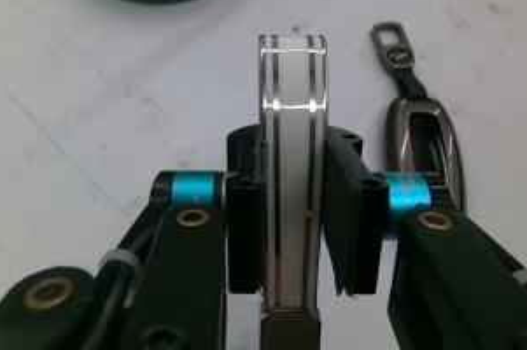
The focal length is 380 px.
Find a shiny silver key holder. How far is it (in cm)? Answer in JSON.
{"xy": [422, 149], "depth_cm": 21.4}
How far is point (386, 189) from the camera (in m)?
0.075
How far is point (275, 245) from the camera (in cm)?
9.6
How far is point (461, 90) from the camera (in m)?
0.245
